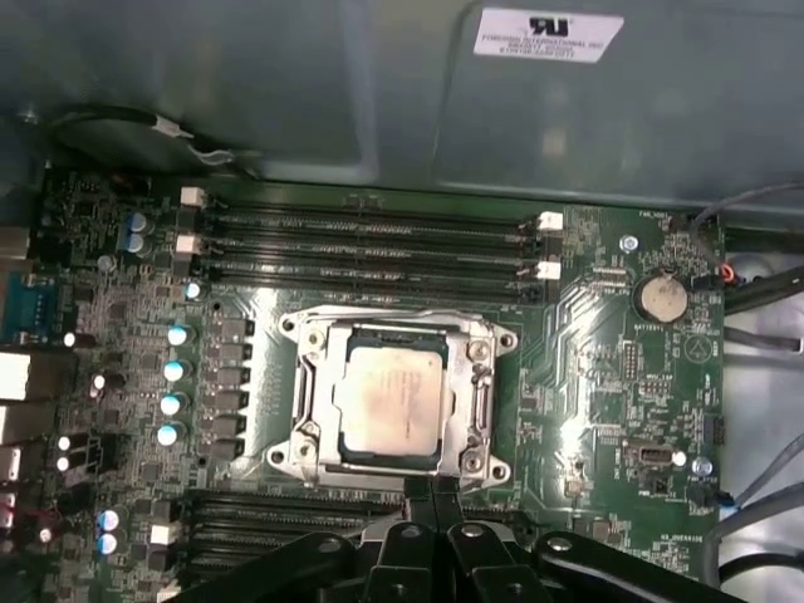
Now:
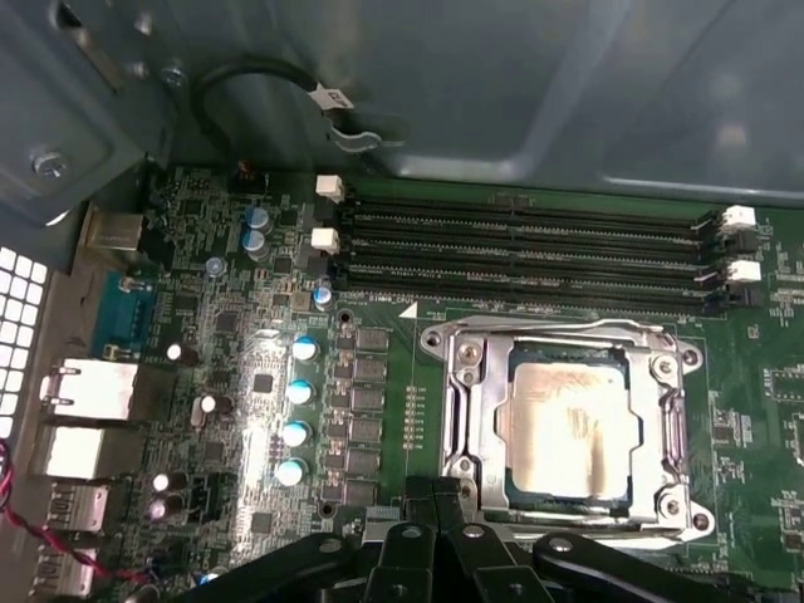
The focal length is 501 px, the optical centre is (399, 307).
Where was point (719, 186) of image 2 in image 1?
[545, 189]
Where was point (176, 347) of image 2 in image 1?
[71, 335]
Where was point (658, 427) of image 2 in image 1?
[469, 400]
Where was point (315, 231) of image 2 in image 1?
[180, 238]
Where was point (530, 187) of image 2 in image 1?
[380, 188]
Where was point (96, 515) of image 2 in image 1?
[13, 469]
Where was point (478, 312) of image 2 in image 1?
[327, 301]
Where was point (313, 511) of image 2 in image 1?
[191, 463]
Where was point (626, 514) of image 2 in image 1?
[435, 468]
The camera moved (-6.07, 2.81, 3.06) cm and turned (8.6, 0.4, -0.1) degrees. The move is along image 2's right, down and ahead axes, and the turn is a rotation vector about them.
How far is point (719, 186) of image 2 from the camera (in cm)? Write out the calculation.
Same point in image 1: (545, 189)
Lens distortion: small
With the camera's turn undone = (545, 189) rotated by (-8.6, -0.4, 0.1) degrees = (538, 267)
Parallax in x = 538 - 719 = -181 px
Pixels from centre = 538 - 399 = 139 px
Depth = (focal length × move right - pixels from centre × move ahead) / parallax = (501 × (-6.07) - 139 × 3.06) / (-181) = (-3041.07 - 425.34) / (-181) = -3466.41 / (-181) = 19.2 cm
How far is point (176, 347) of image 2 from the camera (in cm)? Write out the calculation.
Same point in image 1: (71, 335)
Lens distortion: small
With the camera's turn undone = (71, 335) rotated by (-8.6, -0.4, 0.1) degrees = (59, 411)
Parallax in x = 59 - 176 = -117 px
Pixels from centre = 59 - 399 = -340 px
Depth = (focal length × move right - pixels from centre × move ahead) / parallax = (501 × (-6.07) - (-340) × 3.06) / (-117) = (-3041.07 - (-1040.4)) / (-117) = -2000.67 / (-117) = 17.1 cm
